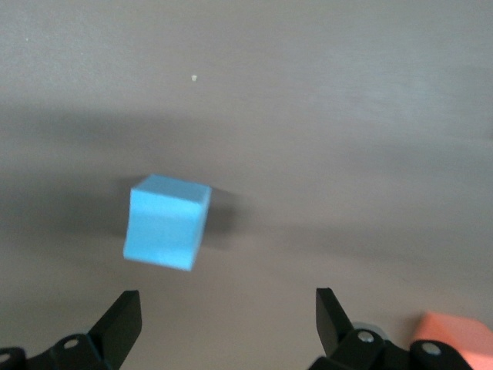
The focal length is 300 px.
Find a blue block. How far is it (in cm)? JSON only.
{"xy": [165, 222], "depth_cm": 23.6}
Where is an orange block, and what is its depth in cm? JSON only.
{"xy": [455, 339], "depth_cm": 30.6}
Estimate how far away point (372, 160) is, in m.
0.29
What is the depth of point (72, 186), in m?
0.29
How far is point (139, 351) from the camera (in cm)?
34.2
